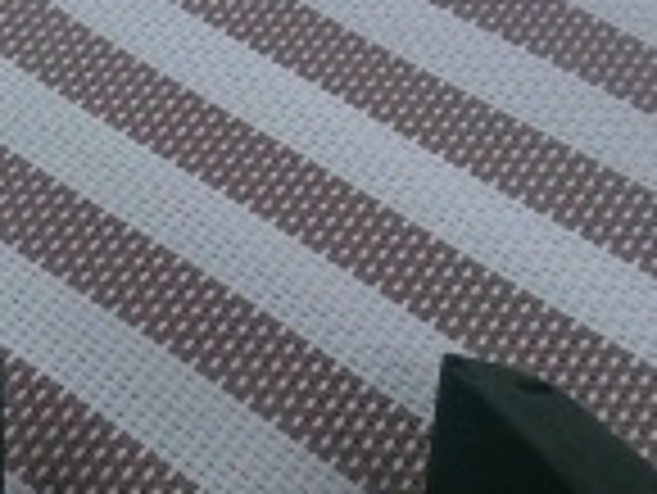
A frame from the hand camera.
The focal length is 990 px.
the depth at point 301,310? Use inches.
4.5 inches
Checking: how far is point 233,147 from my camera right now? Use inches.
5.0 inches
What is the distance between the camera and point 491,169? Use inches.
5.2 inches
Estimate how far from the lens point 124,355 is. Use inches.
4.2 inches
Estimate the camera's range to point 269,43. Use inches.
5.5 inches
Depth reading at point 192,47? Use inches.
5.4 inches
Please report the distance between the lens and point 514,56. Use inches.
5.7 inches
